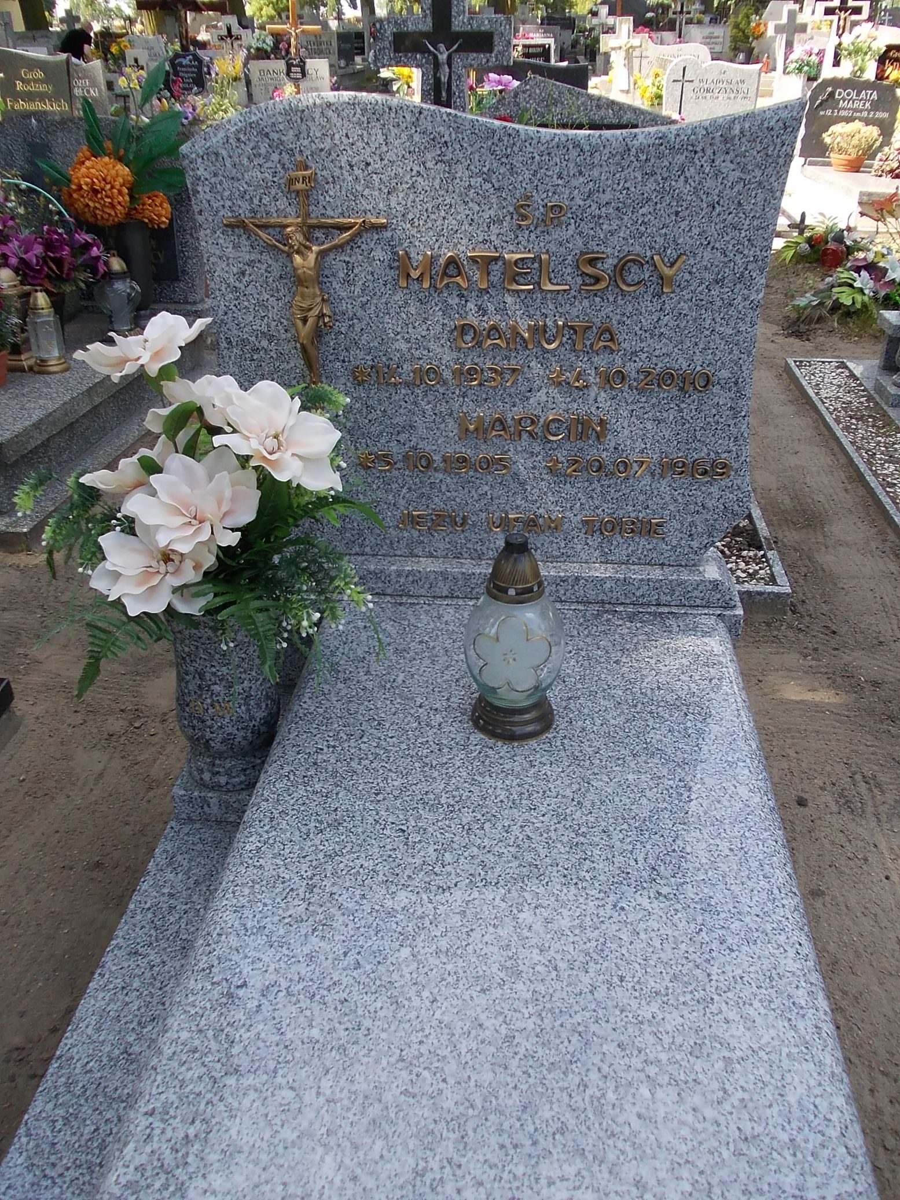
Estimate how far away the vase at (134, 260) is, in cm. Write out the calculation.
Edges: (132, 220), (138, 313)
Real span ~ 37.9 cm
Span in the image = sqrt((138 - 132)**2 + (313 - 220)**2) = 93 px
Focal length ~ 970 px
Distance = focal length * real span / span in the image = 970 * 37.9 / 93 = 395.3 cm
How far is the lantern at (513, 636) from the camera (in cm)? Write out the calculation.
Edges: (513, 532), (513, 741)
Real span ~ 28.3 cm
Span in the image = 741 - 532 = 209 px
Distance = focal length * real span / span in the image = 970 * 28.3 / 209 = 131.3 cm
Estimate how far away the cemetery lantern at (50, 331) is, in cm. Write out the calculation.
Edges: (39, 288), (51, 374)
Real span ~ 29.4 cm
Span in the image = sqrt((51 - 39)**2 + (374 - 288)**2) = 87 px
Distance = focal length * real span / span in the image = 970 * 29.4 / 87 = 327.8 cm
